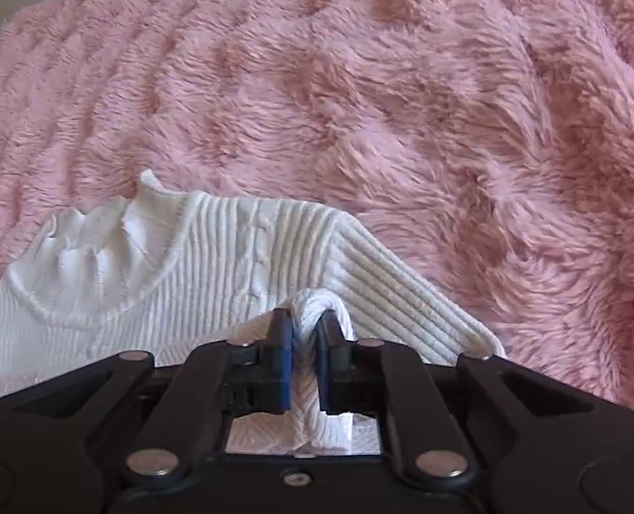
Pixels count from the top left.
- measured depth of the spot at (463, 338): 17.5 centimeters
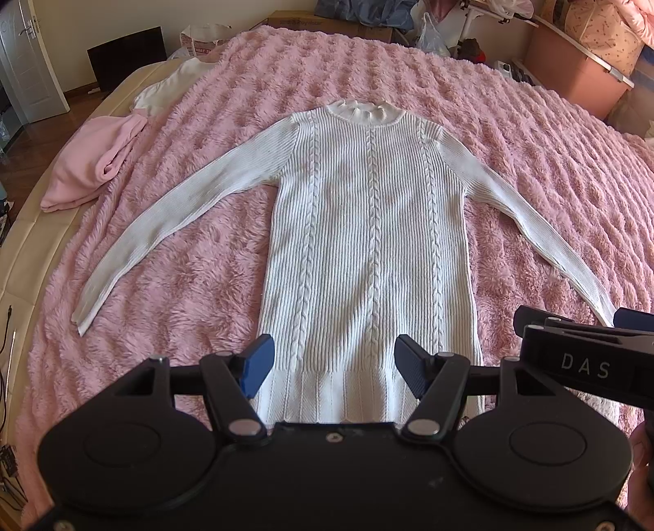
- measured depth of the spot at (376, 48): 78.3 centimeters
